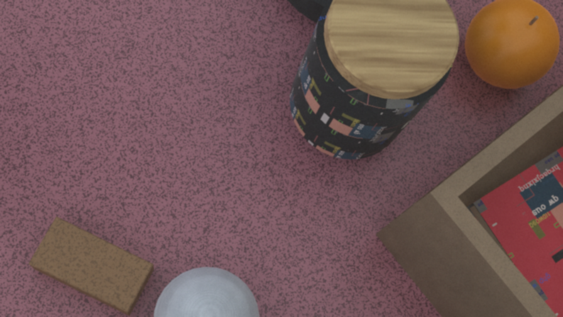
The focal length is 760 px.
Distance of the box at (92,265) from the lens?
A) 45.3 inches
B) 29.5 inches
C) 69.7 inches
D) 19.2 inches
D)
Depth to the jar at (371,72), please.
A) 8.2 inches
B) 17.3 inches
B)
How far off is point (386,83) from whoever took this picture?
A) 17.2 inches
B) 7.6 inches
C) 11.4 inches
D) 26.0 inches
A)
Quick one: depth of point (126,87)?
A) 37.9 inches
B) 65.9 inches
C) 114.7 inches
D) 21.7 inches
D)
If I drew a straight line from the box at (92,265) to point (394,132), how long would it be?
A) 36.5 inches
B) 17.7 inches
C) 8.6 inches
D) 4.2 inches
C)
